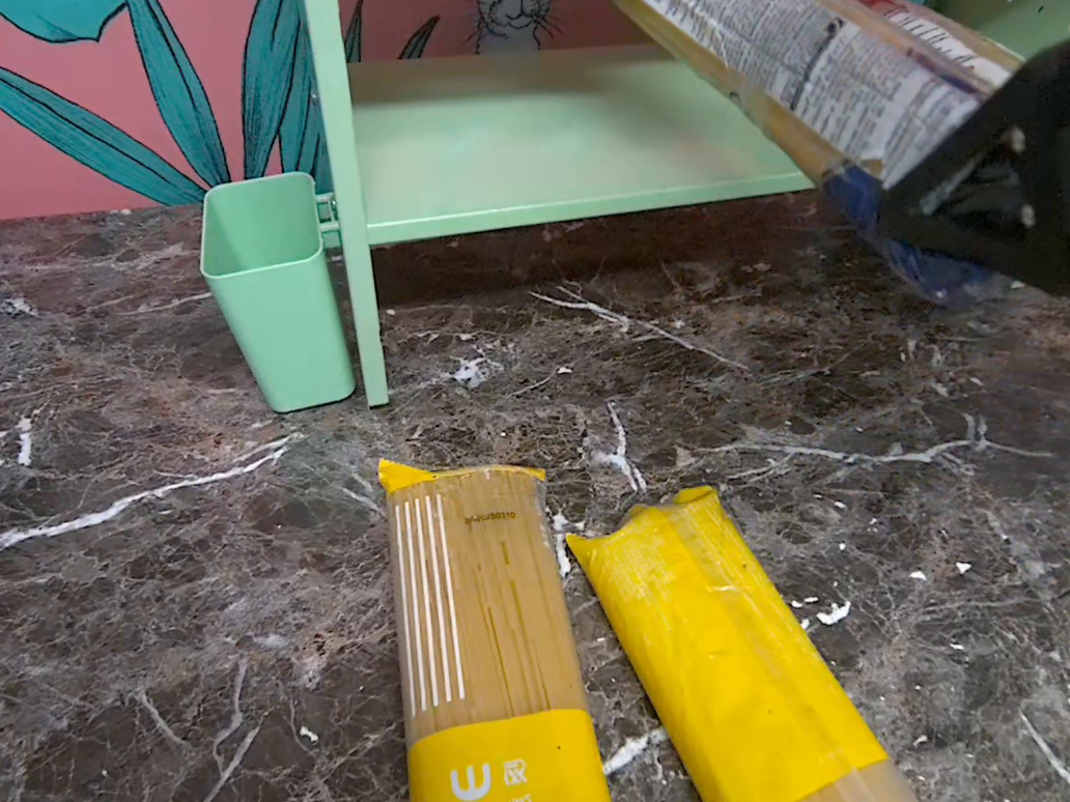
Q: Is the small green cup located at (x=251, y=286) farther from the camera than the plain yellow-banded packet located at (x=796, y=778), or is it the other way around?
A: small green cup
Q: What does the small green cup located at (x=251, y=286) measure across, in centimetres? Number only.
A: 5.7
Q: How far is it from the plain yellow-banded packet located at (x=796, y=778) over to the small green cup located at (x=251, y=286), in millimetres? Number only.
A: 334
